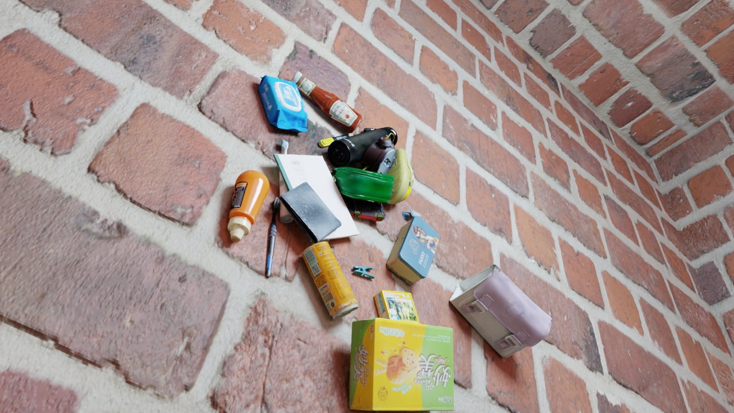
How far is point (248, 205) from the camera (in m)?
0.96
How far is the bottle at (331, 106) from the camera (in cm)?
135.7
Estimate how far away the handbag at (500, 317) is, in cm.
125.2
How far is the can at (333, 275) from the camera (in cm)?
102.3
